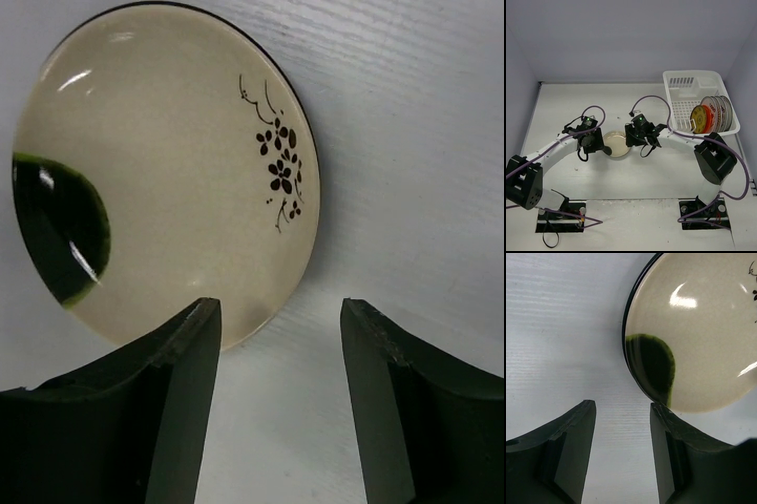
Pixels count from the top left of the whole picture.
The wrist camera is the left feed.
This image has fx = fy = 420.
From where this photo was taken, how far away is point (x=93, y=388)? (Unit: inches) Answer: 2.8 inches
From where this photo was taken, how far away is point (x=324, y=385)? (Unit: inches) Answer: 7.7 inches
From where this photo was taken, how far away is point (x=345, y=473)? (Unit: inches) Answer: 8.0 inches
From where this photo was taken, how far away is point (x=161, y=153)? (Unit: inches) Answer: 7.8 inches
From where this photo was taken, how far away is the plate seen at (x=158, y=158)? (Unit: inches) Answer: 7.8 inches
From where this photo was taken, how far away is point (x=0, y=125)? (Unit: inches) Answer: 8.9 inches
